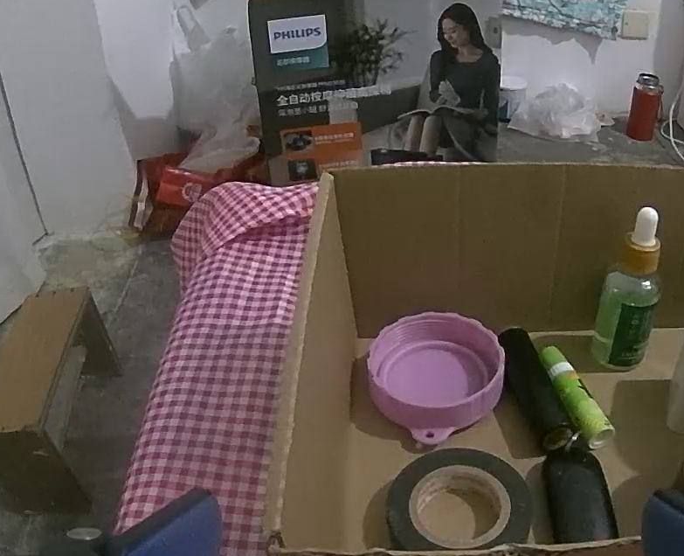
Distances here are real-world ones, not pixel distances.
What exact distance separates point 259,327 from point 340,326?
0.098 metres

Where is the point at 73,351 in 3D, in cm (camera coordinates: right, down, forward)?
(-42.4, 10.7, 95.9)

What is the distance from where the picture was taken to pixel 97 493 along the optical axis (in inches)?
35.06

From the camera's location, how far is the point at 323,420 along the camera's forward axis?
0.266 m

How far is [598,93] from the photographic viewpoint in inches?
68.23

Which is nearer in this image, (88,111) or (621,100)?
(88,111)

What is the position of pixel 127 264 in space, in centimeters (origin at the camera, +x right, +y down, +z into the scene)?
(-46.2, -3.5, 134.7)

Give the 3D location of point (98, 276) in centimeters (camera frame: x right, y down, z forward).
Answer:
(-52.0, -1.1, 132.1)

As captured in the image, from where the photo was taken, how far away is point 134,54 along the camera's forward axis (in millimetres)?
1387

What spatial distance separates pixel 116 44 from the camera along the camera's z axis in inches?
50.92

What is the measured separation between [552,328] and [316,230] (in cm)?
17.7

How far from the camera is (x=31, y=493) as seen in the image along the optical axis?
33.39 inches

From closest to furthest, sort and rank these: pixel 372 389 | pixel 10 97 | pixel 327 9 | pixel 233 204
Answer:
1. pixel 372 389
2. pixel 233 204
3. pixel 327 9
4. pixel 10 97

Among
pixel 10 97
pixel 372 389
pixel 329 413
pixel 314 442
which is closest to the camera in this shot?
pixel 314 442

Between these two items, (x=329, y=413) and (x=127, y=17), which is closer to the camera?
(x=329, y=413)

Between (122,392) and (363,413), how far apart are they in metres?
0.798

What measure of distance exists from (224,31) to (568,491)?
160.8 centimetres

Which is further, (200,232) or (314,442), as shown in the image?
(200,232)

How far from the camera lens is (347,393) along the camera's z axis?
0.347 m

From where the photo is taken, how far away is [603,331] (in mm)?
356

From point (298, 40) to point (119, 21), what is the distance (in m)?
0.483

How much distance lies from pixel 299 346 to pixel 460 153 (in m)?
1.074

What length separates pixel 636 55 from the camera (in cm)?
164.8
